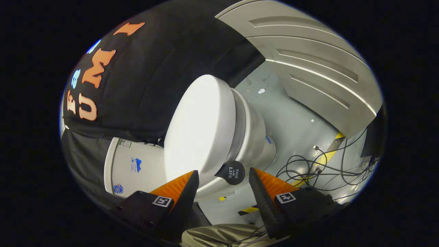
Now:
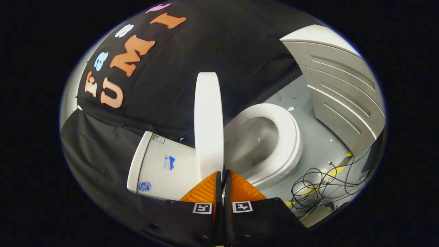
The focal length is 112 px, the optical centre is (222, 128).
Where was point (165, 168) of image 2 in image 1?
[132, 171]
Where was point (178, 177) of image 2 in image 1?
[145, 177]
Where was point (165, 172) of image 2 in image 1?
[133, 174]
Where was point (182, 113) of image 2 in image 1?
[153, 113]
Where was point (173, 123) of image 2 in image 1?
[147, 124]
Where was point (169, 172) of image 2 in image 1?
[137, 173]
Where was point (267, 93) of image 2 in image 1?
[236, 79]
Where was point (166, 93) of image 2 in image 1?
[133, 96]
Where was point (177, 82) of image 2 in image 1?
[141, 83]
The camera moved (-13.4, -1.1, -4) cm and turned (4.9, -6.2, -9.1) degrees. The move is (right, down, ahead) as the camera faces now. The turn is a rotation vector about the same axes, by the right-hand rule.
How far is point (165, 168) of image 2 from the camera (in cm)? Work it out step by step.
Same point in image 1: (132, 171)
Lens distortion: too large to triangulate
Depth by eye ≈ 37.3 cm
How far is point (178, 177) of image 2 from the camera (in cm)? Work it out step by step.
Same point in image 1: (145, 177)
Lens distortion: too large to triangulate
Depth by eye ≈ 37.8 cm
